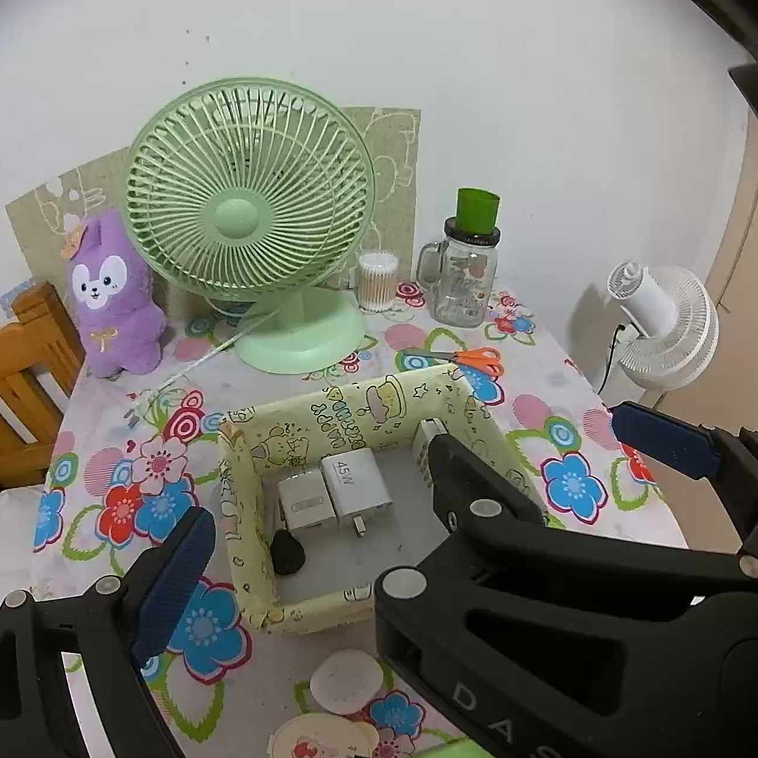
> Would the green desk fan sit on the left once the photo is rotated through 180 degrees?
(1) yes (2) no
2
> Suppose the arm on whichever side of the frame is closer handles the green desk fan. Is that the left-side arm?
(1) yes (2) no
1
